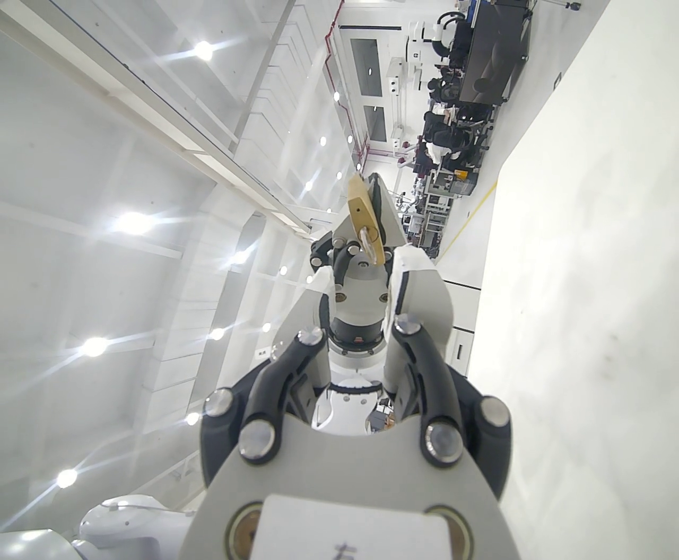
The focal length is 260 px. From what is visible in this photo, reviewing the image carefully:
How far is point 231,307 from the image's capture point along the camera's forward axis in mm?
4228

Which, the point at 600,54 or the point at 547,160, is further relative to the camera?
the point at 547,160

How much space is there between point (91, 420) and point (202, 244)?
2.388m

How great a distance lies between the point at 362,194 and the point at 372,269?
65 millimetres

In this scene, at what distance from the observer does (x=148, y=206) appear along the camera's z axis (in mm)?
2595

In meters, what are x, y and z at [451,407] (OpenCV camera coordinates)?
(0.028, 0.037, 0.065)

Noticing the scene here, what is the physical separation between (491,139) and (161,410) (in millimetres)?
6144

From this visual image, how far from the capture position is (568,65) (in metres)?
1.658

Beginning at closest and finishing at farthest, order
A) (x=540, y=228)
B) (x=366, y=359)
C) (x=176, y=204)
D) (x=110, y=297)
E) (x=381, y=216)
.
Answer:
1. (x=381, y=216)
2. (x=366, y=359)
3. (x=540, y=228)
4. (x=110, y=297)
5. (x=176, y=204)

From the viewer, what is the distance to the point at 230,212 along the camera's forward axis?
3.670 meters

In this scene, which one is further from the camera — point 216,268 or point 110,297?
point 216,268

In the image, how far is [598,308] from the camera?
21.6 cm

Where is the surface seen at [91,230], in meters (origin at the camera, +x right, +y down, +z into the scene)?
(-2.345, -0.318, 2.154)

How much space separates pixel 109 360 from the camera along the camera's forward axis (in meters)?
2.594

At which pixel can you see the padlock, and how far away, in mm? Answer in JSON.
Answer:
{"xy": [361, 203], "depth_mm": 136}

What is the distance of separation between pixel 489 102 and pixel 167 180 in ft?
13.669

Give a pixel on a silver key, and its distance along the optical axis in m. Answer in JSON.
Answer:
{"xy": [367, 240], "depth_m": 0.143}

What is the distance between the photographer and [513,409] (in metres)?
0.322

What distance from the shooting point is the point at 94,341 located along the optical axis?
2393 millimetres
